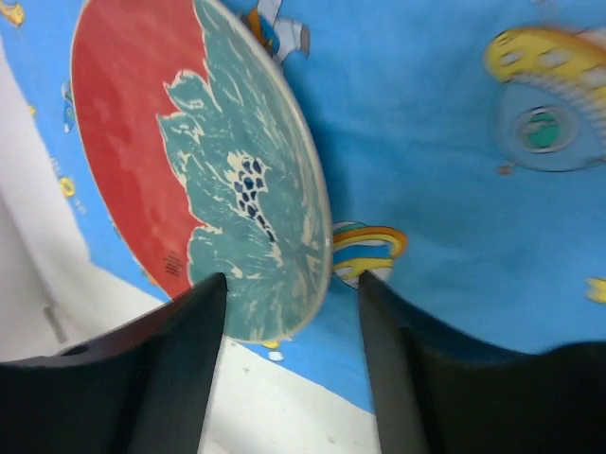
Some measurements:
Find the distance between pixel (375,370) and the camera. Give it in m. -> 0.113 meters
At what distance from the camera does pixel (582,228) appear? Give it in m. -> 0.122 meters
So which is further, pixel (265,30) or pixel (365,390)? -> pixel (365,390)
